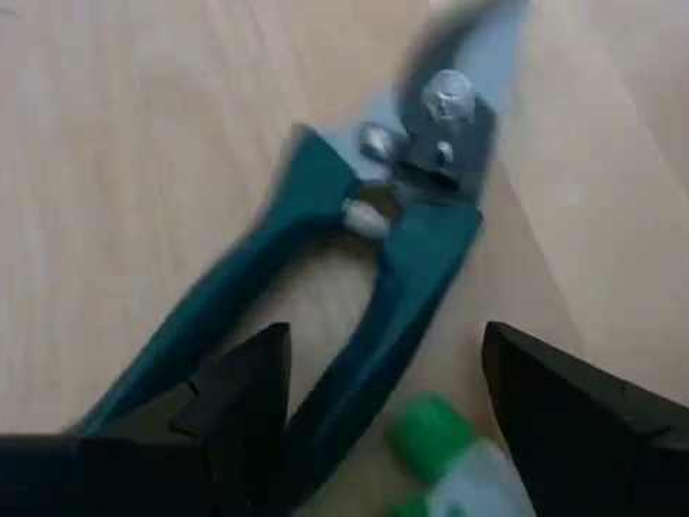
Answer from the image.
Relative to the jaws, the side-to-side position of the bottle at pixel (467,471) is 16 millimetres to the right.
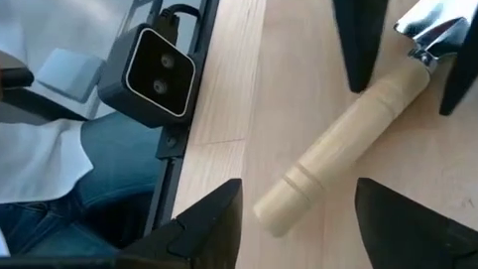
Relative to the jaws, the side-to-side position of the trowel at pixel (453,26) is 73 millimetres to the right.
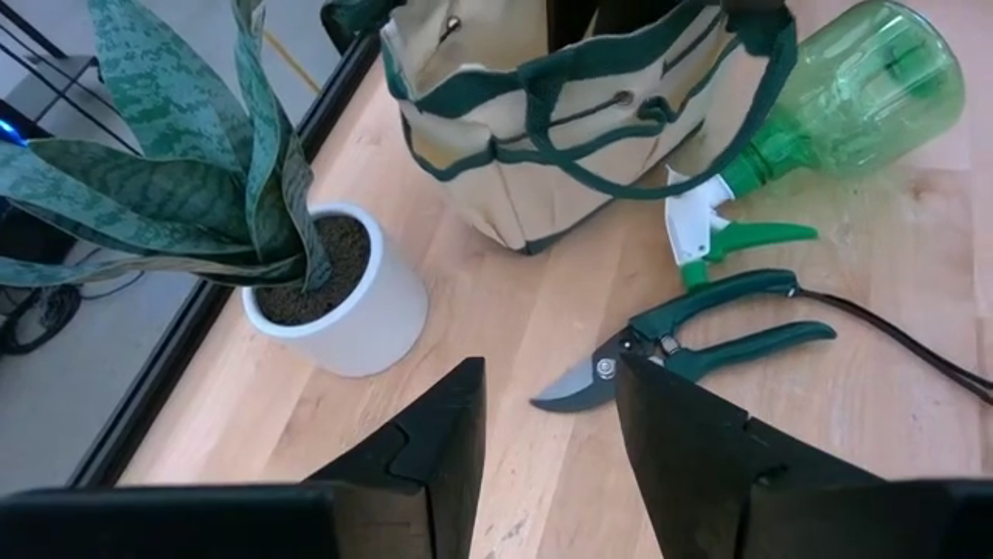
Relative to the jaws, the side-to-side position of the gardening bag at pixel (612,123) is 44 millimetres to the right.
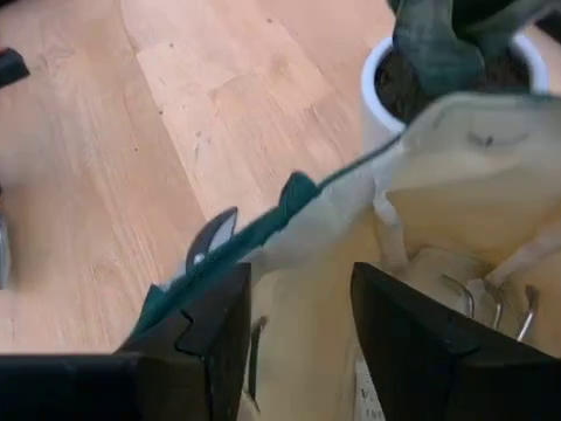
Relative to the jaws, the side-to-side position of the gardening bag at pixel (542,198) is 91 millimetres to the right.
